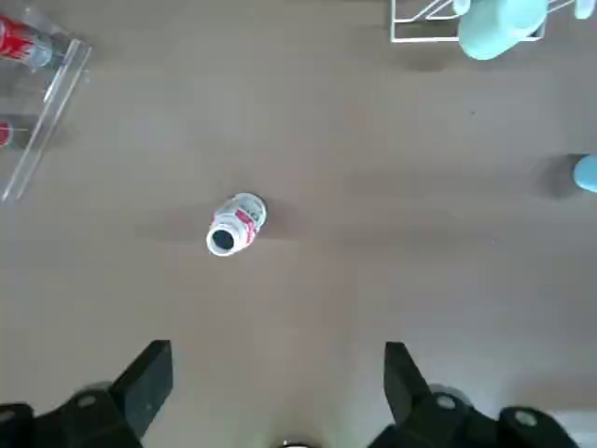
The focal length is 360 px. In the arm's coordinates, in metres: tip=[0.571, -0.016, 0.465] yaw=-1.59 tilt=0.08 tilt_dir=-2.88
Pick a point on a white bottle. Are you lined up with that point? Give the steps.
White bottle: pixel (239, 219)
Where the gripper would land: (293, 203)
Error right in the picture: about -0.067 m
Error up in the picture: about 0.002 m
Picture right, in the arm's axes = (cos(yaw), sin(yaw)) = (cos(-1.59), sin(-1.59)) = (-0.019, -1.000)
Picture up, in the arm's axes = (-sin(yaw), cos(yaw)) = (1.000, -0.019)
Move = error right * picture right + error up * picture up = -0.067 * (-0.019, -1.000) + 0.002 * (1.000, -0.019) = (0.003, 0.067) m
Goal = tip + move = (0.571, -0.016) + (0.003, 0.067) = (0.574, 0.051) m
Distance to move = sqrt(0.003^2 + 0.067^2) = 0.067 m
Lined up (within 0.02 m)? 0.067 >= 0.02, so no
